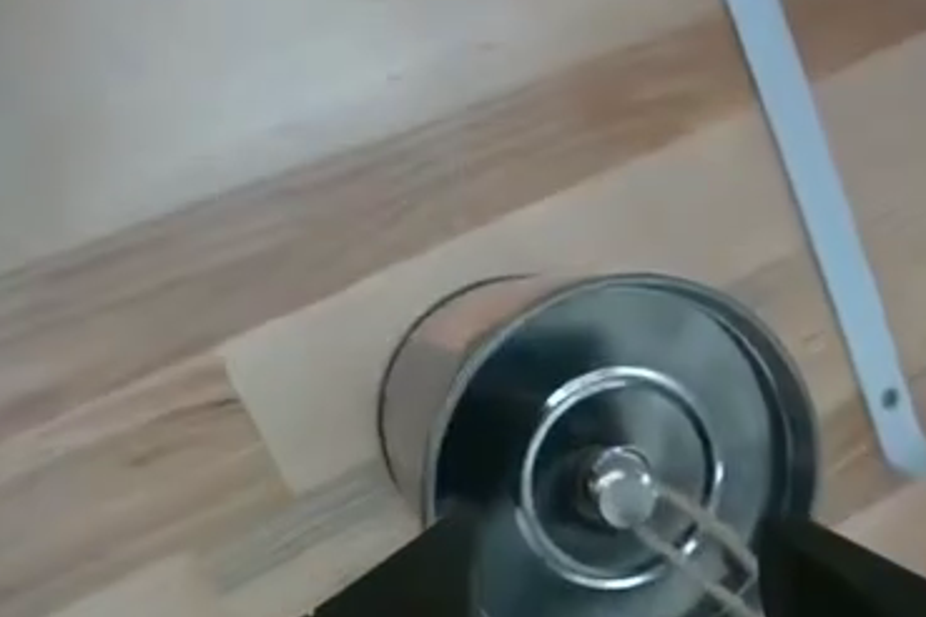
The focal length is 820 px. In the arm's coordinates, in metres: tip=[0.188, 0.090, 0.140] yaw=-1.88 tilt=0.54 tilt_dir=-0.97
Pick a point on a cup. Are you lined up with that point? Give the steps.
Cup: pixel (608, 467)
Going straight down, the gripper lands at: (540, 536)
Error right in the image ≈ 0.011 m
Error up in the image ≈ 0.012 m
Image right, in the arm's axes = (cos(yaw), sin(yaw)) = (cos(-1.88), sin(-1.88)) = (-0.304, -0.953)
Image up, in the arm's axes = (-sin(yaw), cos(yaw)) = (0.953, -0.304)
Move = error right · image right + error up · image up = 0.011 · (-0.304, -0.953) + 0.012 · (0.953, -0.304) = (0.008, -0.014) m
Target = tip + move = (0.188, 0.090) + (0.008, -0.014) = (0.196, 0.076) m
Length of the move = √(0.008² + (-0.014)²) = 0.016 m
Lined up (within 0.02 m)? 0.016 < 0.02, so yes
